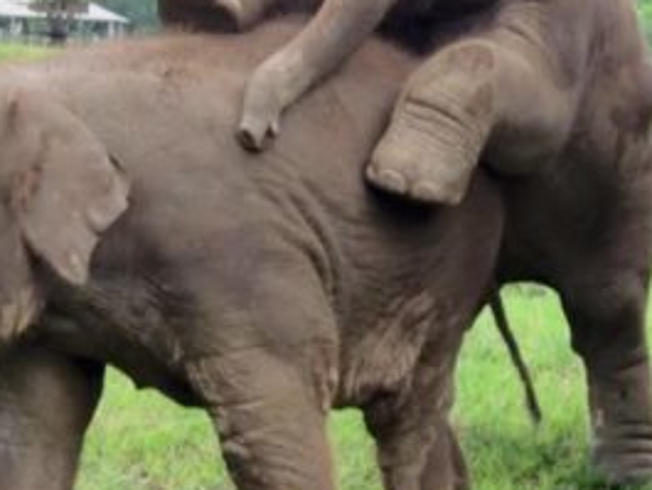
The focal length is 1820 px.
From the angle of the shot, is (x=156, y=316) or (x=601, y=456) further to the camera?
(x=601, y=456)

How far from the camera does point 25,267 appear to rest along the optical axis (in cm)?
391

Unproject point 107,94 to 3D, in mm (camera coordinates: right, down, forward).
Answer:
(-486, -336, 4158)

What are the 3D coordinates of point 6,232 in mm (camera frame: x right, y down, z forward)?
(-659, -25, 3877)

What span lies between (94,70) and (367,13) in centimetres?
69

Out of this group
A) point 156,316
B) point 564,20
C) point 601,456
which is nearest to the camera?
point 156,316

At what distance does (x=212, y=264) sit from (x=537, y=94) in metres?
1.03

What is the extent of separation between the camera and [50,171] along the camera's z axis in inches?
153

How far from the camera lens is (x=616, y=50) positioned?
524 cm

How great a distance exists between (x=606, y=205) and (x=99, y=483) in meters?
1.87

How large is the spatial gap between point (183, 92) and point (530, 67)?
0.92 m

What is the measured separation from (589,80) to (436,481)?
1.23 metres

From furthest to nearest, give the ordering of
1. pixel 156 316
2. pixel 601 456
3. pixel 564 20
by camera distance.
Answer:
pixel 601 456 > pixel 564 20 > pixel 156 316

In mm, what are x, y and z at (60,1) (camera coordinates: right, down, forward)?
(-7178, -6625, 50735)

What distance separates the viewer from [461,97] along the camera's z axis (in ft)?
14.2

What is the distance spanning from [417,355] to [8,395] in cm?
111

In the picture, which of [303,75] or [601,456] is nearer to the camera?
[303,75]

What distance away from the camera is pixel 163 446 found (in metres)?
6.41

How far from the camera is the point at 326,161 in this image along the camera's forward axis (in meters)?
4.33

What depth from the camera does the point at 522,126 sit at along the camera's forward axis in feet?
14.9

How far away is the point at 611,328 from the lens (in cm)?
583

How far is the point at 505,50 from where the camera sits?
179 inches

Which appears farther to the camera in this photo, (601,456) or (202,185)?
(601,456)
